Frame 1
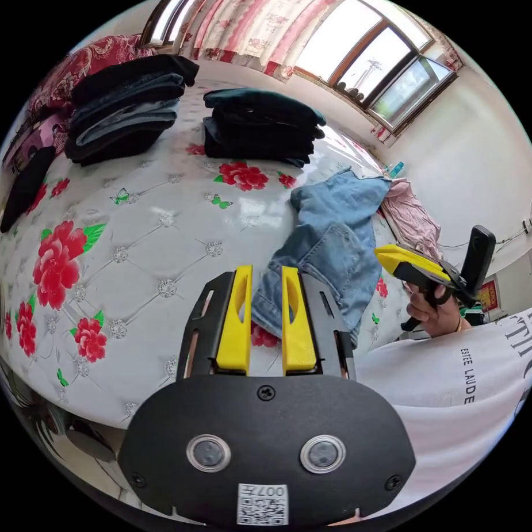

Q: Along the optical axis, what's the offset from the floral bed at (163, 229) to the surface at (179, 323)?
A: -6.2 centimeters.
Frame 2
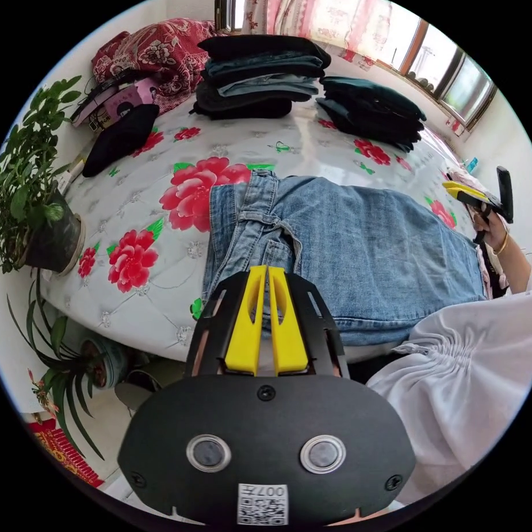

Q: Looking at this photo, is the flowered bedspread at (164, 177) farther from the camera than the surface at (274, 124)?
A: No.
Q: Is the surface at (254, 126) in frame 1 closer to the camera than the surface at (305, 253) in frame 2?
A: No.
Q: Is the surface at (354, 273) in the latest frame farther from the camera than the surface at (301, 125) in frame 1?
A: No.
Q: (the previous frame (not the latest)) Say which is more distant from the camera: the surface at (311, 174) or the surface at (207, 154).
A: The surface at (311, 174).
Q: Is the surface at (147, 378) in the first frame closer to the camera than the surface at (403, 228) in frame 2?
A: Yes.
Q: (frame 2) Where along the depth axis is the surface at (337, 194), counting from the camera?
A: 29.2 centimeters.
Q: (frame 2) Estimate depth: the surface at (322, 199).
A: 28.3 centimeters.
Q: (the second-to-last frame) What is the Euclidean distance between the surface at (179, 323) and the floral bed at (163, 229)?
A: 25.2 centimeters.
